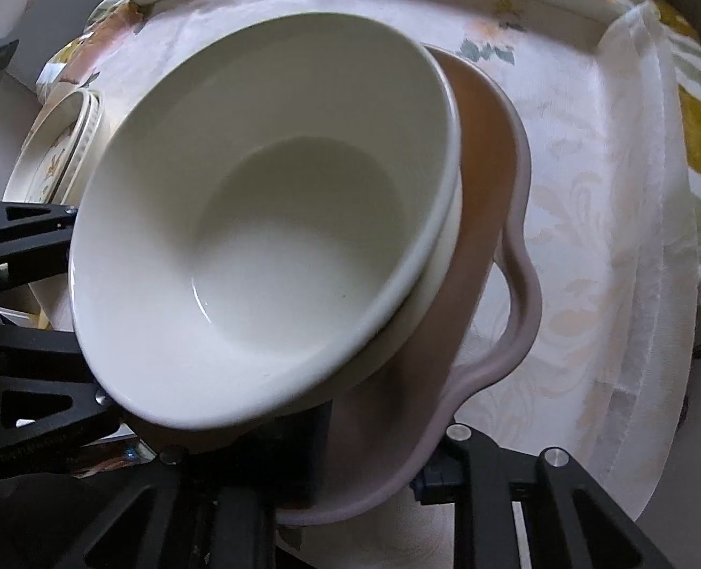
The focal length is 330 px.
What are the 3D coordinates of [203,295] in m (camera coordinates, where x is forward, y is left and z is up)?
(0.121, 0.058, -0.004)

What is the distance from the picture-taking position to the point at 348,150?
122 mm

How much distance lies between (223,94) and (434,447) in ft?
0.480

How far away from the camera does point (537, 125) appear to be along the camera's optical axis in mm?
138

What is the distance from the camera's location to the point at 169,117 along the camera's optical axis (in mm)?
107

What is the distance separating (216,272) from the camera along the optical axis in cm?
12.4

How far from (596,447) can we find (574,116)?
0.561 ft

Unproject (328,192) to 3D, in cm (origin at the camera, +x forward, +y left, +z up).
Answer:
(12.1, 0.8, 3.5)

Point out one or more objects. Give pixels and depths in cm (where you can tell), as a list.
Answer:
- white bowl (274, 220): 12.3 cm
- brown bowl (488, 220)

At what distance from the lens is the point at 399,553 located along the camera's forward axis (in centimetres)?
11.4

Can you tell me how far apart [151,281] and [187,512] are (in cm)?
8.4

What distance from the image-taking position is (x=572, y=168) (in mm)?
130

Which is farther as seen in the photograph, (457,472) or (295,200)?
(295,200)

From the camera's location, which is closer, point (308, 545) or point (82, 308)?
point (82, 308)

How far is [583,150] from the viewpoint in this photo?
130 millimetres

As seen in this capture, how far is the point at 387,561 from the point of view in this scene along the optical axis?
0.114m

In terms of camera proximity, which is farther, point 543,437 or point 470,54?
point 470,54

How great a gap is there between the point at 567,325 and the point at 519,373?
0.030 m
